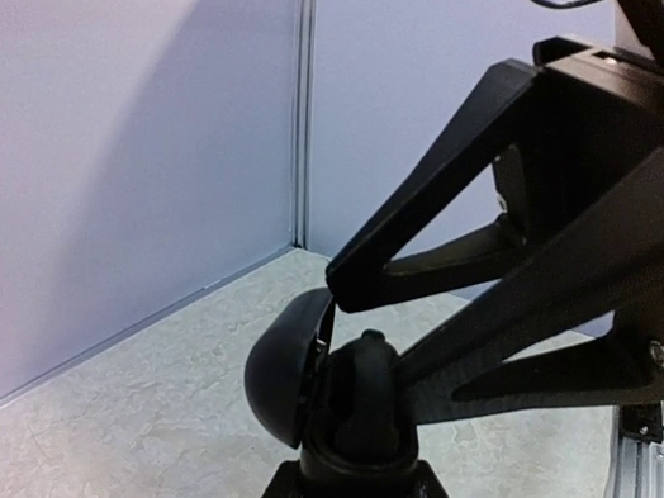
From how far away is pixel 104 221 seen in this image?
599 mm

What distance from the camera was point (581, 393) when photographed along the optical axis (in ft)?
0.271

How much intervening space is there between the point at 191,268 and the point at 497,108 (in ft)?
2.460

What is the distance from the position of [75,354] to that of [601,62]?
0.727 m

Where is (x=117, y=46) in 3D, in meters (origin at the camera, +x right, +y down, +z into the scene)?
(-0.316, -0.296, 0.533)

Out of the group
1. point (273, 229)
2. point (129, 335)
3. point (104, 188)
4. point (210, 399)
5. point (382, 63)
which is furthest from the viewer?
point (273, 229)

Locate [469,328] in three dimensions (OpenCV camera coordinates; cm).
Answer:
(2.5, 1.4, 7.5)

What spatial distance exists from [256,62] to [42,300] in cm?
57.4

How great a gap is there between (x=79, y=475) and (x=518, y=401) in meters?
0.498

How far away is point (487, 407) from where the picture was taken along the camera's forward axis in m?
0.084

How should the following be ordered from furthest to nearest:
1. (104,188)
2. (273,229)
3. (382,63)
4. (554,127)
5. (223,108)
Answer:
(273,229) → (382,63) → (223,108) → (104,188) → (554,127)

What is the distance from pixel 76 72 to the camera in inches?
19.39

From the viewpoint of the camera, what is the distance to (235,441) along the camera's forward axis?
46.3 centimetres

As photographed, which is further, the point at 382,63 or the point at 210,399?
the point at 382,63

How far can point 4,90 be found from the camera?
412mm

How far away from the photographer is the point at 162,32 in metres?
0.590

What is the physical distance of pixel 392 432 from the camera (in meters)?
0.076

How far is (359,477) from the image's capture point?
7.0cm

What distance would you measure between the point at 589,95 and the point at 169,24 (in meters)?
0.682

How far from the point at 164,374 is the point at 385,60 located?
68.8 cm

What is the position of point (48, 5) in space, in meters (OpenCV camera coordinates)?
(-0.374, -0.319, 0.422)

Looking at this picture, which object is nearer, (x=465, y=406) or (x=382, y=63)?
(x=465, y=406)

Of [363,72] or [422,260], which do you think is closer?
[422,260]
